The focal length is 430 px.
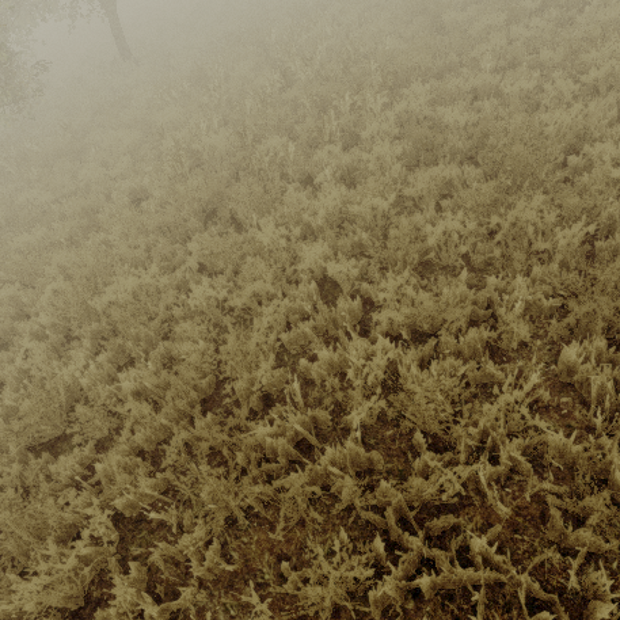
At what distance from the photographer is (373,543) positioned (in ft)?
10.6

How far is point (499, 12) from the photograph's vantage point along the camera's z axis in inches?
320

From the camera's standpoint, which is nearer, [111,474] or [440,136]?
[111,474]

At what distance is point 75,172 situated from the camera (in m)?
9.49

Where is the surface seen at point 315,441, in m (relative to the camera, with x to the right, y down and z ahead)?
(0.03, 1.14, 3.90)

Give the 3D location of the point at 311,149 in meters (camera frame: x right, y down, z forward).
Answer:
(0.00, -2.70, 7.15)

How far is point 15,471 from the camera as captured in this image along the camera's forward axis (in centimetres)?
398

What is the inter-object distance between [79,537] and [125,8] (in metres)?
33.5

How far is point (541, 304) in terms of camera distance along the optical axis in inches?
168

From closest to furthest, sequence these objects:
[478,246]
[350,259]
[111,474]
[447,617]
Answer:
[447,617] → [111,474] → [478,246] → [350,259]

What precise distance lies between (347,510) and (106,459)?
241 centimetres

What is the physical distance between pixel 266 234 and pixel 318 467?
2.98 metres

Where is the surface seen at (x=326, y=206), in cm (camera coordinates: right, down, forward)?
(20, -143, 591)

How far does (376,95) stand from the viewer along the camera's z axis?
7.07 metres

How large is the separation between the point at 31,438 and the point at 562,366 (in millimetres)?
5181

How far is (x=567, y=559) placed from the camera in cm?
314

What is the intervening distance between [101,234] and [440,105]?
6.00 meters

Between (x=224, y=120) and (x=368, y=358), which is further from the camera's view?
(x=224, y=120)

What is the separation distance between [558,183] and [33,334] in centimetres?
703

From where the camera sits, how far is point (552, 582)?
121 inches

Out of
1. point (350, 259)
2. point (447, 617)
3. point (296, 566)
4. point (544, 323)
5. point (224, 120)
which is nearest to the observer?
point (447, 617)

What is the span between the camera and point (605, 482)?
339 centimetres

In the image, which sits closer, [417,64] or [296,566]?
[296,566]
